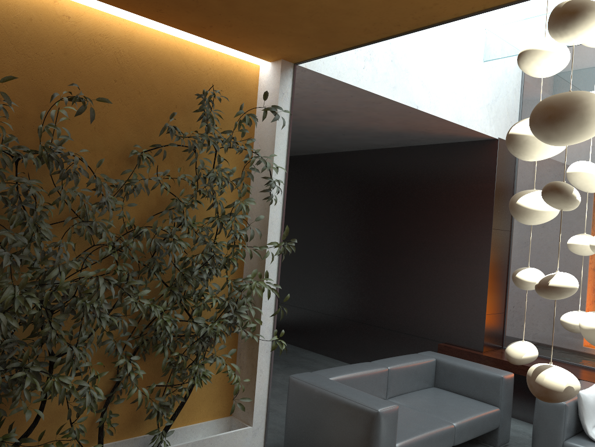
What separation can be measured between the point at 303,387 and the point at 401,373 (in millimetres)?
1173

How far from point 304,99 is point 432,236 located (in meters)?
2.59

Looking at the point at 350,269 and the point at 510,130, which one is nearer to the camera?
the point at 510,130

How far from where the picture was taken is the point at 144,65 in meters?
3.24

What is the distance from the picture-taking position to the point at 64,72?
2.92 m

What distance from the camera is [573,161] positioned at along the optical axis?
563cm

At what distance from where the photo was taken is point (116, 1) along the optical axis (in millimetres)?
2895

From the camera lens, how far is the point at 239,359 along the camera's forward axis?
3.79m

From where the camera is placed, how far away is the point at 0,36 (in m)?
2.70

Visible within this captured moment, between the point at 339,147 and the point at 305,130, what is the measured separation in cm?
117

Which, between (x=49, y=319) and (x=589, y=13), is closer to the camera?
(x=589, y=13)

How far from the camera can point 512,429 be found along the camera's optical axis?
16.8 feet

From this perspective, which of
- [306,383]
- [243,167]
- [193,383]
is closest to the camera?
[193,383]

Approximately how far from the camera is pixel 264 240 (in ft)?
12.0

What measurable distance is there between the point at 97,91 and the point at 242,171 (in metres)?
1.00

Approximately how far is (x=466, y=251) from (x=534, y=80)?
214 centimetres

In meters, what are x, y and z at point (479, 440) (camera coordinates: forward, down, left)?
(4.69, 1.97, -1.66)

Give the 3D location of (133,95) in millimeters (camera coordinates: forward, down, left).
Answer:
(3198, -791, 1015)

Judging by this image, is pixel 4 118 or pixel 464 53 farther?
pixel 464 53

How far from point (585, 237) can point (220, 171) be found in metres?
2.33

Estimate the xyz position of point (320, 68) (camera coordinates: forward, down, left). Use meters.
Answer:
(3.91, -1.17, -0.17)

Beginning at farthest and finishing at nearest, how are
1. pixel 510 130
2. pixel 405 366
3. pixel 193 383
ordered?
1. pixel 405 366
2. pixel 193 383
3. pixel 510 130

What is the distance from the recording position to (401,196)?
22.0 ft
